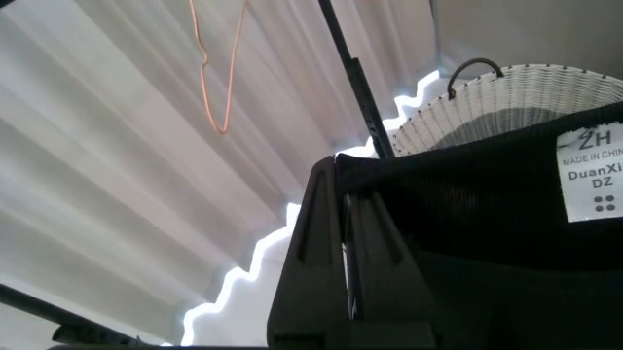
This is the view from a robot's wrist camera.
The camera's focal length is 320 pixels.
- the point at [130, 124] camera range: 98.6 cm.
- depth reading for the point at [93, 273]: 108.6 cm.
- the point at [38, 128] z distance from camera: 85.2 cm.
